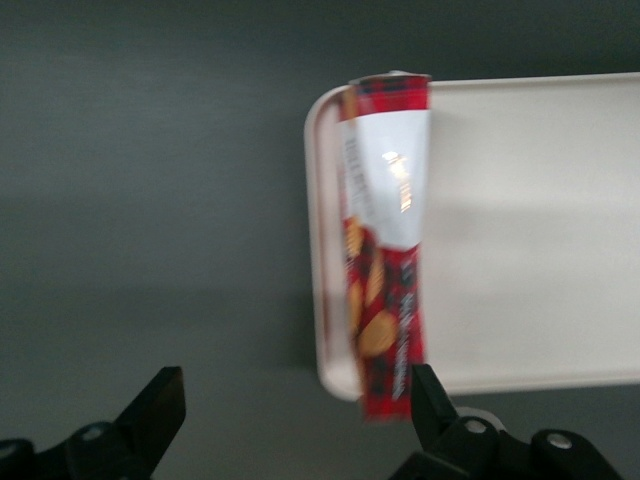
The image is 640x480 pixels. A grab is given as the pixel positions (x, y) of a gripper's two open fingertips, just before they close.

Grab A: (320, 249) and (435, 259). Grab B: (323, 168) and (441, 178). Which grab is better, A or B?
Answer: A

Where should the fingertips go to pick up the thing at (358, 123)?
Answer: [[330, 251], [426, 248]]

